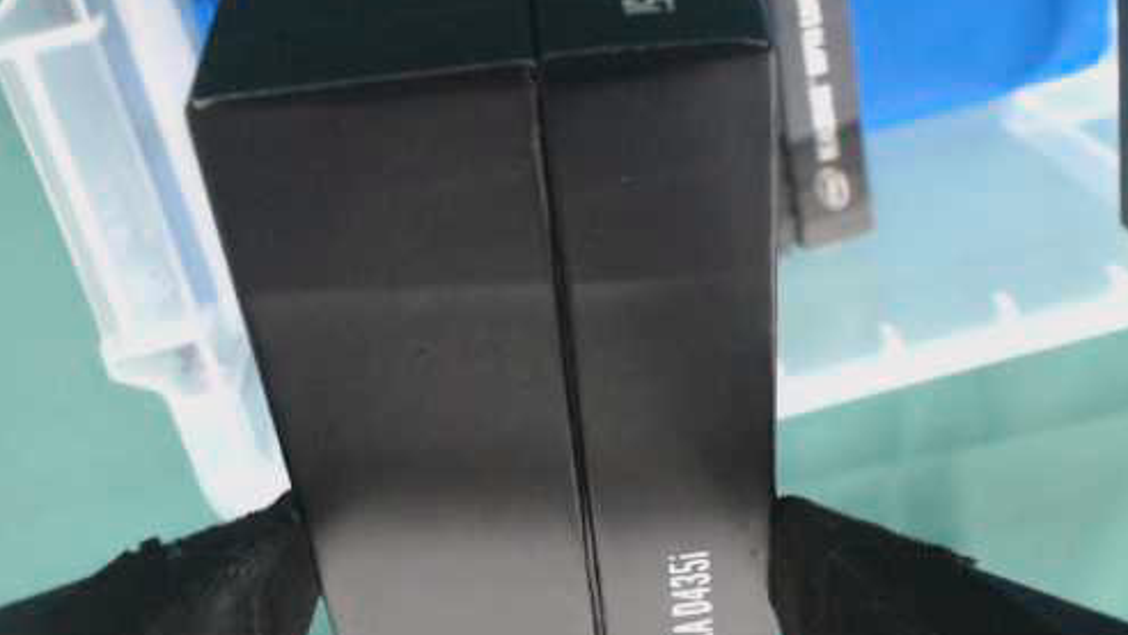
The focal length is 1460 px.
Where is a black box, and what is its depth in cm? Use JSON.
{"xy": [652, 28], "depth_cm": 12.8}
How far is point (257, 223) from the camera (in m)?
0.134
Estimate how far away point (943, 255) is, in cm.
40.3
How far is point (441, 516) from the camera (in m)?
0.159
